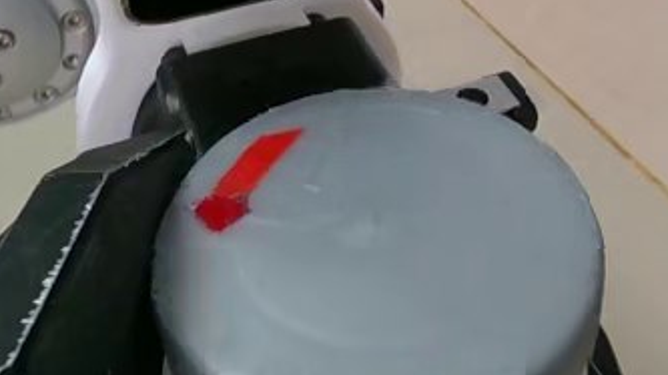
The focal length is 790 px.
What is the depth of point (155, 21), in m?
0.127
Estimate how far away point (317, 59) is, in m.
0.132
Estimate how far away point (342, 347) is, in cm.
7.1
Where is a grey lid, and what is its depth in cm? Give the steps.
Pixel: (400, 303)
Edge pixels: (155, 281), (602, 281)
Span in the image = 602 - 155 = 447 px
True span ≈ 4.5 cm
Distance = focal length × true span / span in the image = 790 × 4.5 / 447 = 8.0 cm
